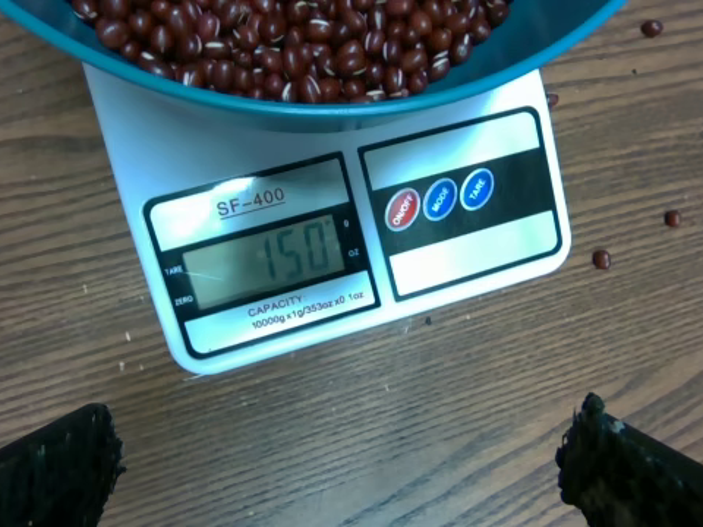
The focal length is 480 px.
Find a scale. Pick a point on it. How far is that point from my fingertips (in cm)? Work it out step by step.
Where the fingertips would meet: at (347, 433), depth: about 9.5 cm
Scale: at (312, 234), depth: about 16.3 cm
Forward = object depth - fingertip depth = 16.3 - 9.5 = 6.8 cm
Right of the fingertips: about -1.3 cm
Down from the fingertips: about -4.4 cm
Total distance = sqrt(forward^2 + right^2 + down^2) = sqrt(6.8^2 + (-1.3)^2 + (-4.4)^2) = 8.2 cm
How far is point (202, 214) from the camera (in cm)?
15.7
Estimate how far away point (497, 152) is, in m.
0.171
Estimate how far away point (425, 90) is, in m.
0.133
